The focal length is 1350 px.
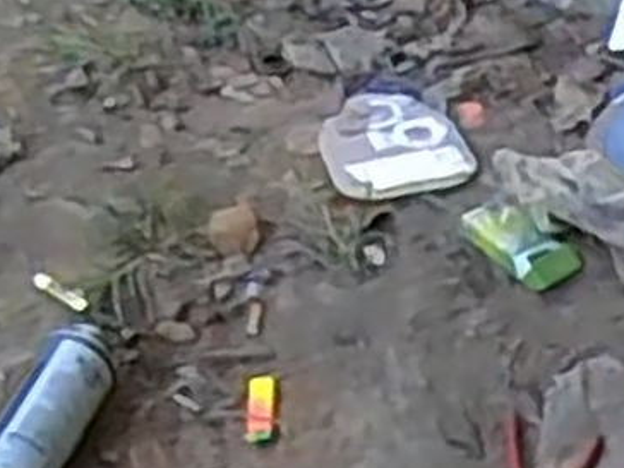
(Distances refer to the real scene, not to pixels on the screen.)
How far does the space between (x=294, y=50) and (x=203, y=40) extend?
4.21 inches

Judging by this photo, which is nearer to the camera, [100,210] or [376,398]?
[376,398]

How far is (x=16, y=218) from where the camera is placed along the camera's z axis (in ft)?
4.330

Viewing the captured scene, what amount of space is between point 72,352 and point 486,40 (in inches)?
27.13

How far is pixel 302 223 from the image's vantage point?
1.330 m

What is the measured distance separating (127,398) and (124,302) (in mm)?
104

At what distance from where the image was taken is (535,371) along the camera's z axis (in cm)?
120.0

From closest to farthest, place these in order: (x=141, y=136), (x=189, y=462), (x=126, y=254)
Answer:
(x=189, y=462) → (x=126, y=254) → (x=141, y=136)

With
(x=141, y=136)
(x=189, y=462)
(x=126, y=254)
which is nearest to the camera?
(x=189, y=462)

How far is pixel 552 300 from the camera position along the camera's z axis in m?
1.256

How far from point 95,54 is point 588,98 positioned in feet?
1.805

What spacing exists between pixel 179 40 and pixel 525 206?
487mm

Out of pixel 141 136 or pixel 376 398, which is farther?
pixel 141 136

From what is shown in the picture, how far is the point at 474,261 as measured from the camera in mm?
1278

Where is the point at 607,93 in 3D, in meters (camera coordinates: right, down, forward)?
(0.331, -0.157, 1.494)

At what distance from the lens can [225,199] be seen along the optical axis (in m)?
1.355

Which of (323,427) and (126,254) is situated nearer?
(323,427)

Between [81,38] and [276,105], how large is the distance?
0.235m

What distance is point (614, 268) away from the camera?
1.299 m

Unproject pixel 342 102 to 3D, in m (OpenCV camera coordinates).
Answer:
(0.033, -0.147, 1.499)

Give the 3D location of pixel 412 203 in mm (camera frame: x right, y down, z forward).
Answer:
(99, -31, 1339)

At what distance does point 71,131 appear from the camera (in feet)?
4.639

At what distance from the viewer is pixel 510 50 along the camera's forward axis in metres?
1.566
